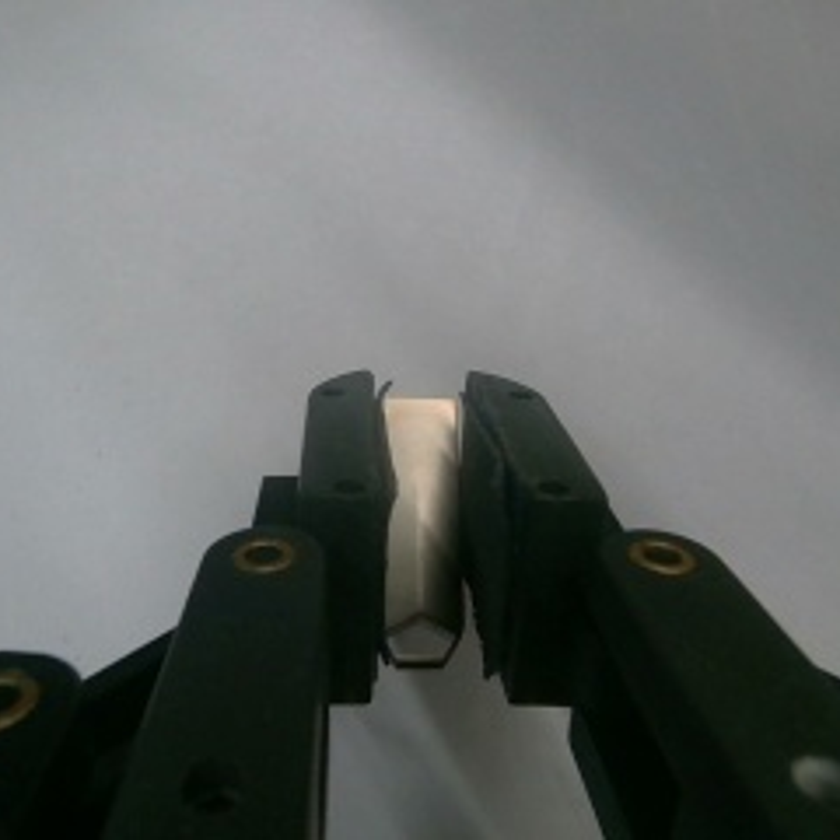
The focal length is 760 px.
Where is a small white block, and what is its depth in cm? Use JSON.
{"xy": [425, 523], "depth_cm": 9.4}
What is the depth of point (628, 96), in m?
0.160
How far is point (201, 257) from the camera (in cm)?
14.7
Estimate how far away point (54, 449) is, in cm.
12.8
